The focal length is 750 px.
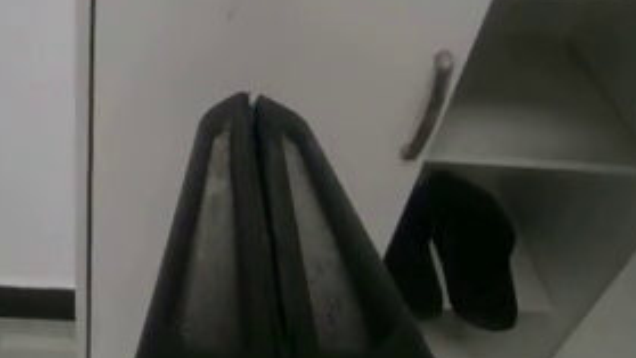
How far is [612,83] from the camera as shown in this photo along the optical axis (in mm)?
671

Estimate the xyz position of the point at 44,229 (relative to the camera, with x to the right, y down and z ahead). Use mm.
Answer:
(-309, 57, 813)

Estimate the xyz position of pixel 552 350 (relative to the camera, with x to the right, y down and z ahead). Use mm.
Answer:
(204, 151, 719)

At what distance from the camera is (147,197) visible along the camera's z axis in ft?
1.516

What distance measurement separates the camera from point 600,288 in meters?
0.661

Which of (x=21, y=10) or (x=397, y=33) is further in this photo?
(x=21, y=10)

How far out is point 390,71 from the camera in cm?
42.8

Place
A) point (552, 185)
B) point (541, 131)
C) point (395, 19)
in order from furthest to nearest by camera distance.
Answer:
1. point (552, 185)
2. point (541, 131)
3. point (395, 19)

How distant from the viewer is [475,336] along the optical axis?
0.877 meters

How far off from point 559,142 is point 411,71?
0.725ft

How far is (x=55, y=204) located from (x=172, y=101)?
1.413ft

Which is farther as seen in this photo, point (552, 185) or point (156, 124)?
point (552, 185)

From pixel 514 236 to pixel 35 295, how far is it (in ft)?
1.787

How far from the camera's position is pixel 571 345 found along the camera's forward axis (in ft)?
2.251

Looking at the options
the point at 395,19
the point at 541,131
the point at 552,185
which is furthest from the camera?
the point at 552,185

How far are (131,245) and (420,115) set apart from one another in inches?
8.03

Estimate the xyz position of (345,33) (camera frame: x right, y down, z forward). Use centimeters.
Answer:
(1.3, -7.8, 40.4)

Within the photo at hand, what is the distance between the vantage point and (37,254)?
838mm

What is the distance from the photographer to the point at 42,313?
898 millimetres

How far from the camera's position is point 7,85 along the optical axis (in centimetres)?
67.4

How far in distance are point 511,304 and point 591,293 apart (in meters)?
0.070

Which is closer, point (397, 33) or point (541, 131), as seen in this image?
point (397, 33)

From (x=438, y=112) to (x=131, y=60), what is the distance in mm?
180
